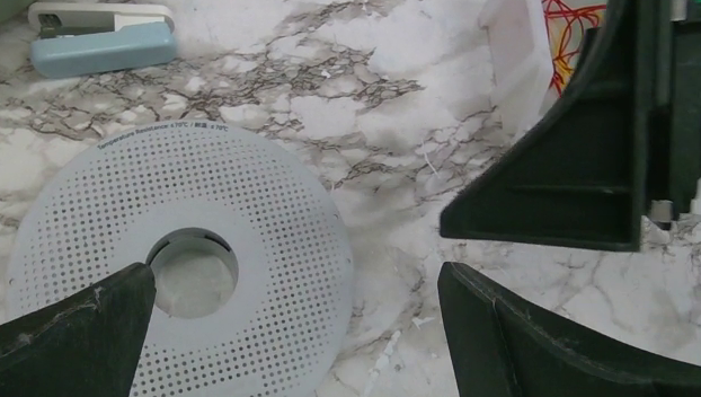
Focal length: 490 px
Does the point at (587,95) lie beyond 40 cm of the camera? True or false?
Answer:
false
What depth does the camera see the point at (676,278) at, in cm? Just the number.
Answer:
46.0
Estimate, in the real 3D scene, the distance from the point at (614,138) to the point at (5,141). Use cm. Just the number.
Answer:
38.3
